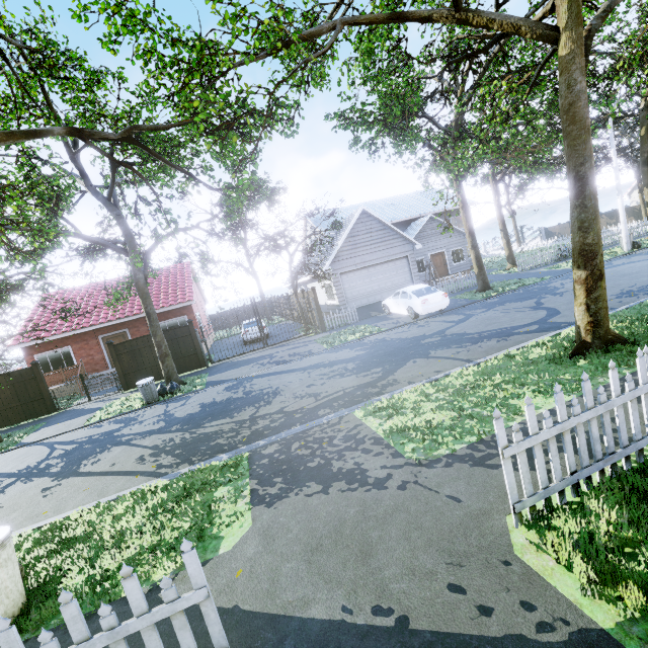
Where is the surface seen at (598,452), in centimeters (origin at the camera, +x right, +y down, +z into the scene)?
(286, 133, 337)

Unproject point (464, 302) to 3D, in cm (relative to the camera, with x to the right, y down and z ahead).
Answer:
(730, -113, 1688)

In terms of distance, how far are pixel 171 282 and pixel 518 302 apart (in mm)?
21441

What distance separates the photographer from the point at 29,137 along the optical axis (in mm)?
6035

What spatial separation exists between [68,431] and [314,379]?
952cm

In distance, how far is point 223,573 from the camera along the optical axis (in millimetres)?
3541

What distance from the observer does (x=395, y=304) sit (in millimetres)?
17203

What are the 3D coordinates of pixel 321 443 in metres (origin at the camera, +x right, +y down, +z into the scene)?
(-0.05, 2.21, 5.96)

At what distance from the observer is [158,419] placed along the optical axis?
34.2 feet

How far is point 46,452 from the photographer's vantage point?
10.1 metres

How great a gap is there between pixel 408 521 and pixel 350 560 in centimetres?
75

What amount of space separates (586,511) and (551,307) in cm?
1030

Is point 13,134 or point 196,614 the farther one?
point 13,134

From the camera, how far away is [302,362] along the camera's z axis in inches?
513

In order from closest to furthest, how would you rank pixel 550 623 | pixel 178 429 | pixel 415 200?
pixel 550 623
pixel 178 429
pixel 415 200

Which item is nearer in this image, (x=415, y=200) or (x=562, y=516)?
(x=562, y=516)

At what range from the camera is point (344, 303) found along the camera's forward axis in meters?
20.8

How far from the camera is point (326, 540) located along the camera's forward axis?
3.62 m

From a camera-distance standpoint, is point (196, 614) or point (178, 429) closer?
point (196, 614)

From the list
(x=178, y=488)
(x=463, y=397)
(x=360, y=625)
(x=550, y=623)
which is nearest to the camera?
(x=550, y=623)

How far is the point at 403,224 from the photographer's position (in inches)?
1190

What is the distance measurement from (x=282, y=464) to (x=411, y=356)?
5730 millimetres

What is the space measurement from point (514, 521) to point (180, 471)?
592 cm
